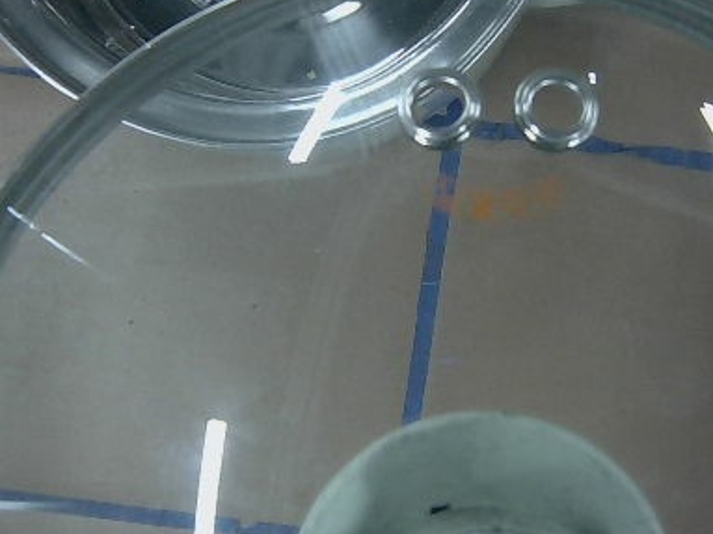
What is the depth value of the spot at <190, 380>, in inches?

About 18.6 inches.

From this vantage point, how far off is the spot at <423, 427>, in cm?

Its depth is about 15.5 centimetres.

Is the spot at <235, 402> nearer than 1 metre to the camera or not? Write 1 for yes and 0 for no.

1

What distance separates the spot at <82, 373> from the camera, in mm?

476 millimetres or so.

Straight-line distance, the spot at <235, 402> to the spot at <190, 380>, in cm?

Just about 2.7 centimetres.

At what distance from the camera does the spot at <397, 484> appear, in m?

Maybe 0.151 metres.

